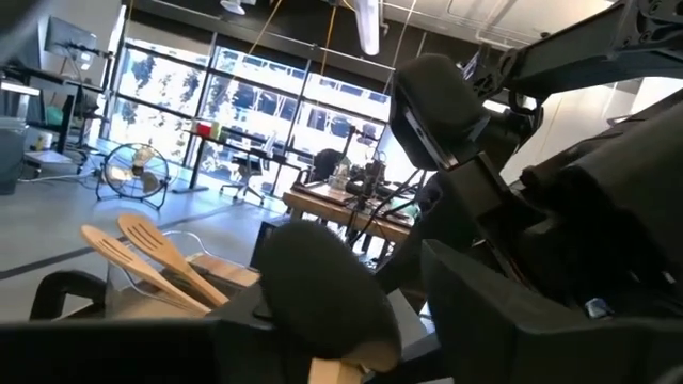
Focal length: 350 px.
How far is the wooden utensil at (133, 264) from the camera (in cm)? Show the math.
True size ≈ 15.3 cm
Endpoints: (81, 226), (190, 307)
Size in the image = √((190 - 81)² + (307 - 226)²) = 136 px
Depth = focal length · true size / size in the image = 350 · 15.3 / 136 = 39.4 cm
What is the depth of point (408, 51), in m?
4.14
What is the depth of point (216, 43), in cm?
442.4
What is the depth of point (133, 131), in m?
4.44
